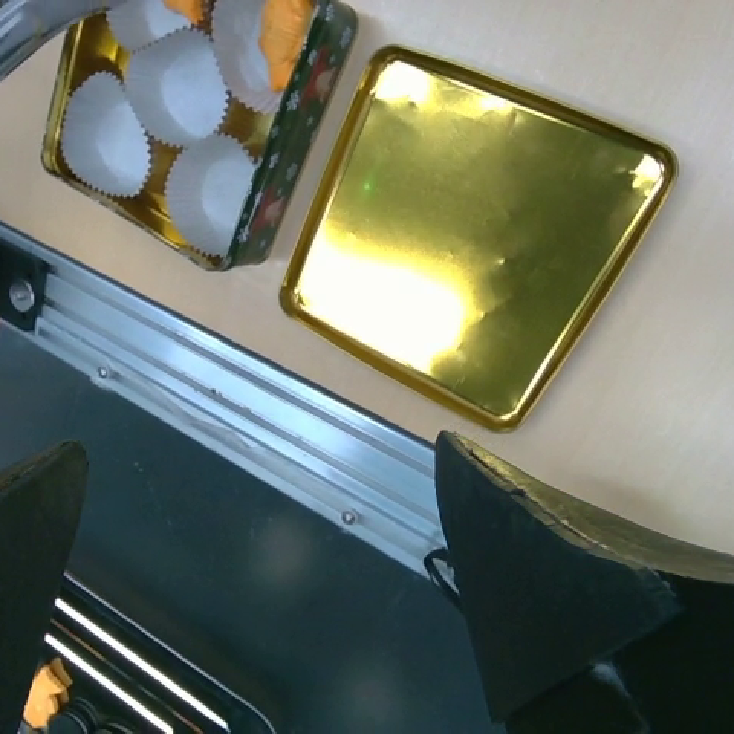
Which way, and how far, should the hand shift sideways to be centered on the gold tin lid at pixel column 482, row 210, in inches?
Right by 4.8in.
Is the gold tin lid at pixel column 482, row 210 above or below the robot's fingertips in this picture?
Above.
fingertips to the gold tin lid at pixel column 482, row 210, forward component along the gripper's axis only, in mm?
About 210mm.
